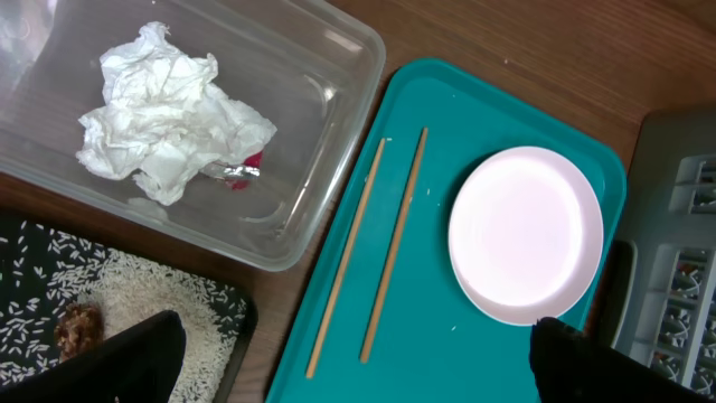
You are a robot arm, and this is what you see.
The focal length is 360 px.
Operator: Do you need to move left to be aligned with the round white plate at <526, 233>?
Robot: No.
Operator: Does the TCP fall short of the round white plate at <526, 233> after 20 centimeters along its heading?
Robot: Yes.
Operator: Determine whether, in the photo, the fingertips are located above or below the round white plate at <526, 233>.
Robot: Below.
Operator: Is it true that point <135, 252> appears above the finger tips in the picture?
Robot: Yes.
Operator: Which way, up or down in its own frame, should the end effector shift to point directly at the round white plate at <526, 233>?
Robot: Down.
